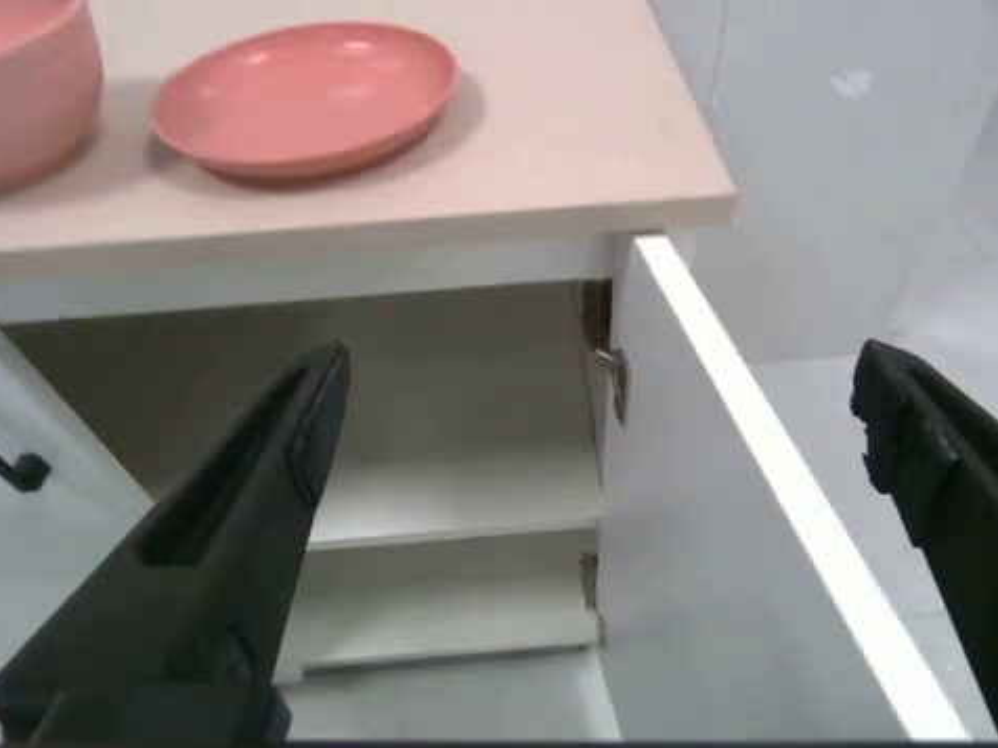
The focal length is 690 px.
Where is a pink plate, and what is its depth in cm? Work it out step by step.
Position in the image: (307, 101)
Edge pixels: (153, 123), (456, 80)
Size in pixels = √((456 - 153)² + (123 - 80)²) = 306 px
True size ≈ 16.4 cm
Distance from the camera = focal length · true size / size in pixels = 690 · 16.4 / 306 = 37.0 cm
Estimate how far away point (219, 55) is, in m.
0.404
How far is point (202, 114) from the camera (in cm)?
38.9
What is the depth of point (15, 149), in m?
0.341
